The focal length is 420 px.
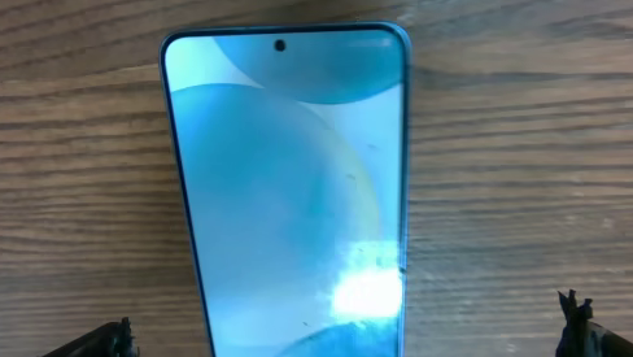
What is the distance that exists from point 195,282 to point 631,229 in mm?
163

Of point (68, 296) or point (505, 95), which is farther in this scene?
point (68, 296)

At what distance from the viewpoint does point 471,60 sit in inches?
5.16

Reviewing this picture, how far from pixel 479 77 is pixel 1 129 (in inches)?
6.48

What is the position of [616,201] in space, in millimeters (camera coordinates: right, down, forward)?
(105, 8, 140)

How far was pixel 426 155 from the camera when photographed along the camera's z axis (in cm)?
14.2

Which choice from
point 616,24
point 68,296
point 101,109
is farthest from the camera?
point 68,296

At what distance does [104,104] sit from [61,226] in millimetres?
53

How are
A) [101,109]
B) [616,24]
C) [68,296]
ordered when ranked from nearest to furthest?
[616,24] < [101,109] < [68,296]

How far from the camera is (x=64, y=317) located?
0.179 metres

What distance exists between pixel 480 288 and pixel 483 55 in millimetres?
85

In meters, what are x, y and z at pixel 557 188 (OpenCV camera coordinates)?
(0.083, 0.004, 0.141)

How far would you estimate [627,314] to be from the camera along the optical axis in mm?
154

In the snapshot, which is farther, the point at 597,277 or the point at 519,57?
the point at 597,277

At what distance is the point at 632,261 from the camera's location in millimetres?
147

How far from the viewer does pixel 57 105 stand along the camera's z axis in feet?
0.489

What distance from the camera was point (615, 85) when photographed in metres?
0.129

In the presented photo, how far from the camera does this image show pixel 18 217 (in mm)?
165

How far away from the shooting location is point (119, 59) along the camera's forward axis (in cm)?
14.2

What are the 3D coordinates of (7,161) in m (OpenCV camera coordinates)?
(-0.112, -0.006, 0.158)

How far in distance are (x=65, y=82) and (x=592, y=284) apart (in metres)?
0.201
